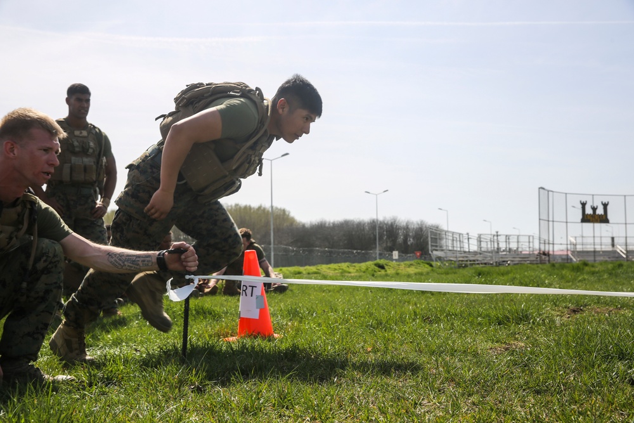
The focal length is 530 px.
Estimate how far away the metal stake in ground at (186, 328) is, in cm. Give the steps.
Opposite edges: (187, 297), (183, 360)
Real size ≈ 39.7 cm
Size in the image = √((187 − 183)² + (360 − 297)²) = 63 px
Depth = focal length × real size / size in the image = 530 × 39.7 / 63 = 334.0 cm
